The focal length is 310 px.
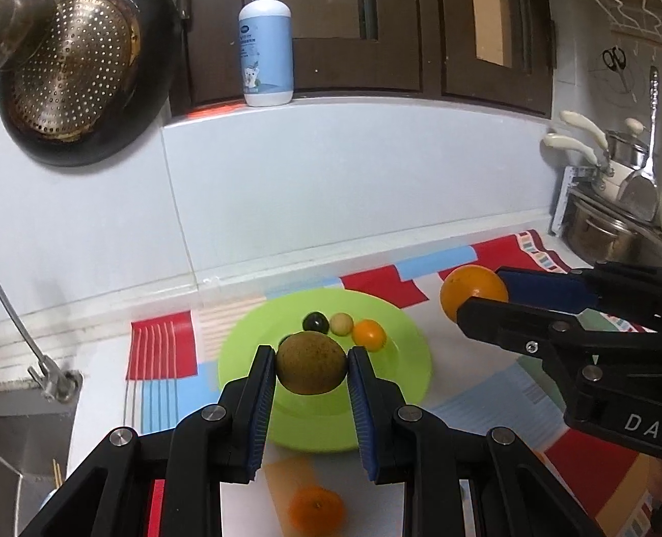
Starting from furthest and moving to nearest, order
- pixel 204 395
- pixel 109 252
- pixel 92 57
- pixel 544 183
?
1. pixel 544 183
2. pixel 109 252
3. pixel 204 395
4. pixel 92 57

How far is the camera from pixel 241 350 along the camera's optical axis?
0.319 meters

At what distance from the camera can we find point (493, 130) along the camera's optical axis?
16.55 inches

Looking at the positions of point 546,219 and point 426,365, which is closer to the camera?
point 426,365

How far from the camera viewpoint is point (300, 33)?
33.5 cm

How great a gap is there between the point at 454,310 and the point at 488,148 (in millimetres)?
425

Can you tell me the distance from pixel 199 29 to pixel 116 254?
0.301m

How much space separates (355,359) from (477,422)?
0.737 ft

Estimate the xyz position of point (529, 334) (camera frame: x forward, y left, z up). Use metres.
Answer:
(0.097, -0.074, -0.024)

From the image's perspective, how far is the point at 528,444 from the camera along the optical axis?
219mm

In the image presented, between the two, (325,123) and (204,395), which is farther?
(325,123)

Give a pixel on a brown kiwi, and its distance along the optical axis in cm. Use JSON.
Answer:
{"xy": [311, 361], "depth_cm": 10.8}

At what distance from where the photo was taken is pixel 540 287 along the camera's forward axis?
0.413 feet

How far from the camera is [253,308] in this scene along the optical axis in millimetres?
382

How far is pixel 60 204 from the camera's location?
0.256 meters

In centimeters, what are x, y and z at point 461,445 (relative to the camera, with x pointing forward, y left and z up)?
(6.8, -3.5, -4.6)

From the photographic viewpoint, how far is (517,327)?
10.2 cm

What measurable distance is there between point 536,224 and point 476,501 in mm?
659
